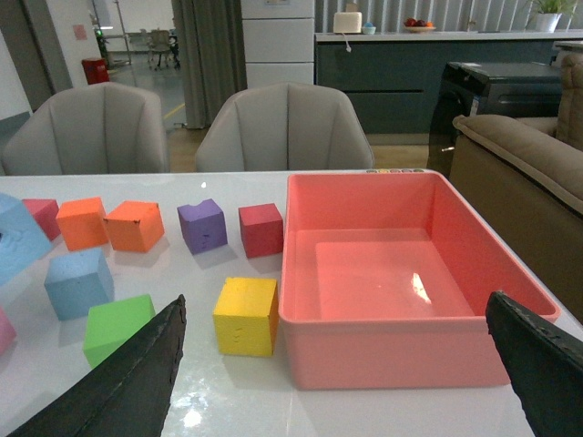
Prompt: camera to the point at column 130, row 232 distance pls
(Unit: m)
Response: 0.570 m

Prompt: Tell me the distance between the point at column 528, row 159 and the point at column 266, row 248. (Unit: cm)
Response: 104.6 cm

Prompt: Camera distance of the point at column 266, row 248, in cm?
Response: 56.7 cm

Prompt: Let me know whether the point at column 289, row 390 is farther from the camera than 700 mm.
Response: No

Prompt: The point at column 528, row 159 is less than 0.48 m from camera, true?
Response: No

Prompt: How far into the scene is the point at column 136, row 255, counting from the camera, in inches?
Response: 23.0 in

